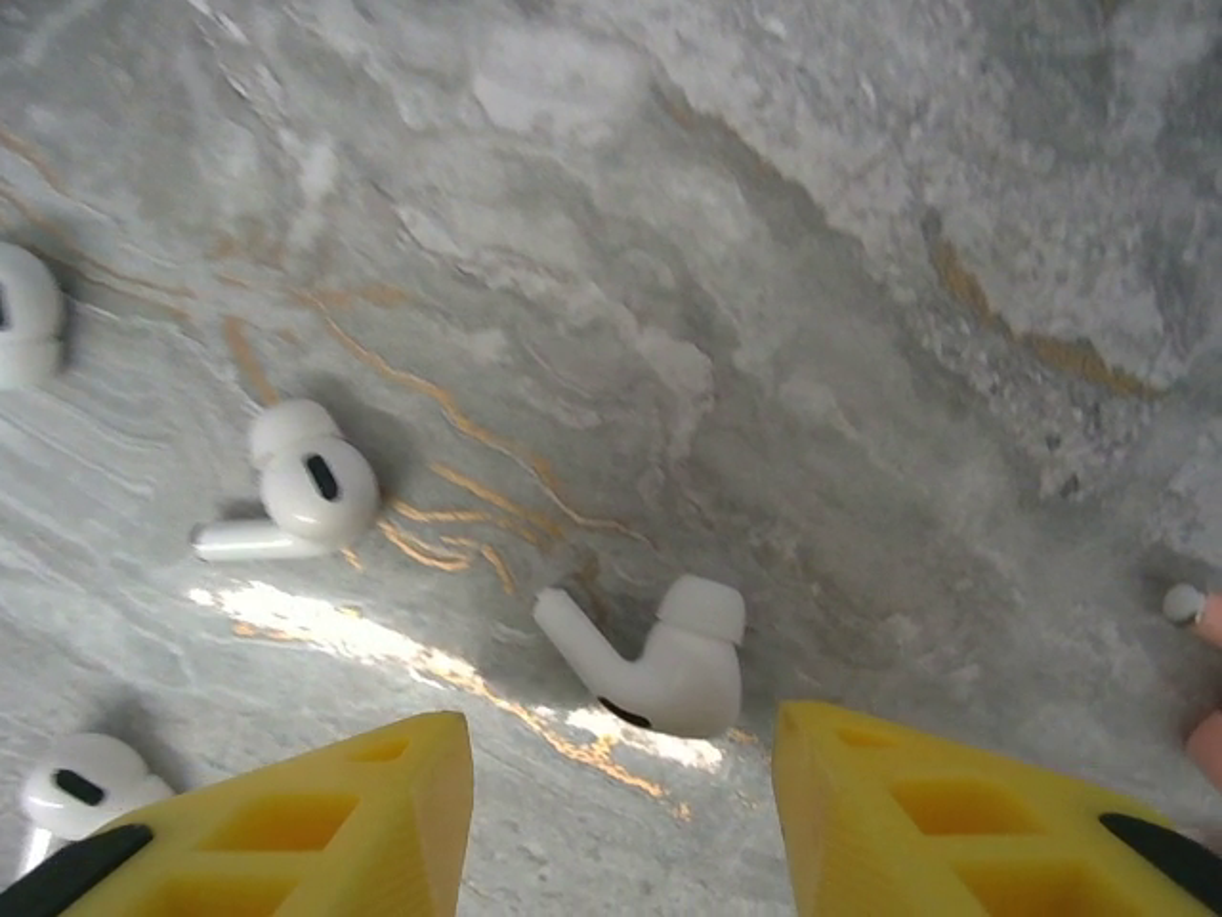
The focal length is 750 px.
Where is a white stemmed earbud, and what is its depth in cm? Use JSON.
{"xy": [31, 300], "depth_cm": 11.0}
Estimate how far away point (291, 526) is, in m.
0.103
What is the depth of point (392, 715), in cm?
12.2
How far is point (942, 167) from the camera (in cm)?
10.0
